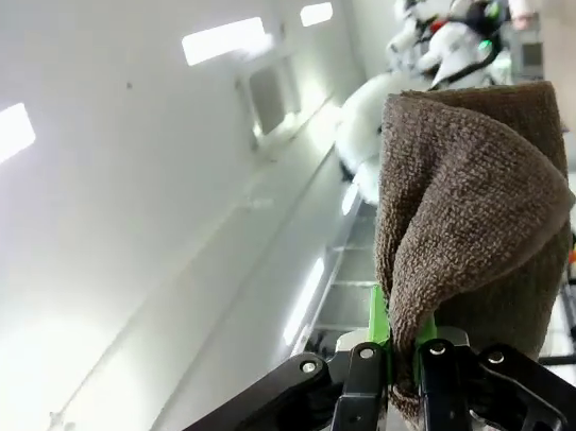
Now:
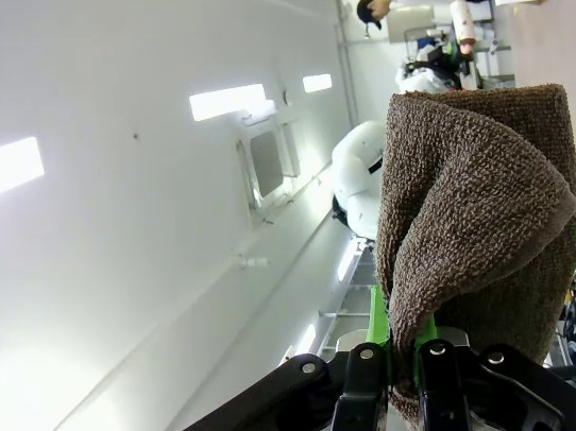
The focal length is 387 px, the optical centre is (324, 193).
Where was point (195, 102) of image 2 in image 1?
[189, 44]
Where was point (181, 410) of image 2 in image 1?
[193, 361]
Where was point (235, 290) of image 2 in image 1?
[241, 233]
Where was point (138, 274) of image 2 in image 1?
[142, 229]
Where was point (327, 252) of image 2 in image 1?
[332, 186]
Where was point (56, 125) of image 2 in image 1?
[44, 87]
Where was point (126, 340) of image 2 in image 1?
[134, 297]
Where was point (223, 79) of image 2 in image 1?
[218, 17]
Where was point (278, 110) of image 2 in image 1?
[278, 44]
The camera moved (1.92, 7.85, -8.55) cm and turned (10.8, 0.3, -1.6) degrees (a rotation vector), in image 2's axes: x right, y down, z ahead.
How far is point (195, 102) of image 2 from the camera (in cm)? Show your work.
In image 1: (189, 44)
Lens distortion: too large to triangulate
Depth by eye ≈ 257.4 cm
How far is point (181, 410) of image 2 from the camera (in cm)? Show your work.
In image 1: (193, 361)
Lens distortion: too large to triangulate
Depth by eye ≈ 207.2 cm
